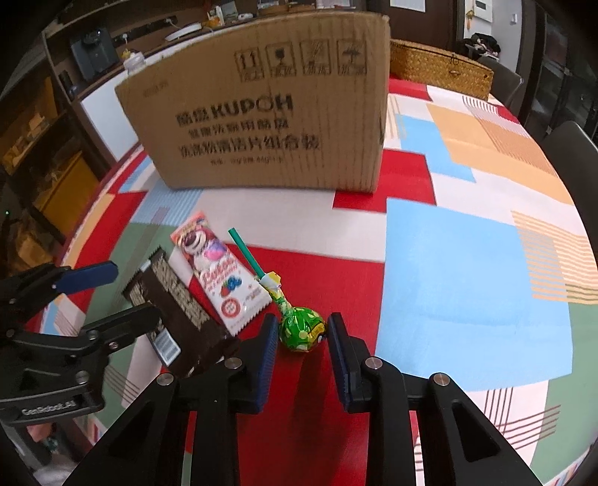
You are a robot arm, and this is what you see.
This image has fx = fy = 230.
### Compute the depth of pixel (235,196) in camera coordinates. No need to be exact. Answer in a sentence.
Along the camera's viewing axis, pixel (235,196) is 22 cm out.

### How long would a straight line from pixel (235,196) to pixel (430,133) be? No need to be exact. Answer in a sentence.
Pixel (235,196) and pixel (430,133) are 27 cm apart.

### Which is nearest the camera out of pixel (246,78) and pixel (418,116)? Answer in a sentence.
Between pixel (418,116) and pixel (246,78), the nearer to the camera turns out to be pixel (246,78).

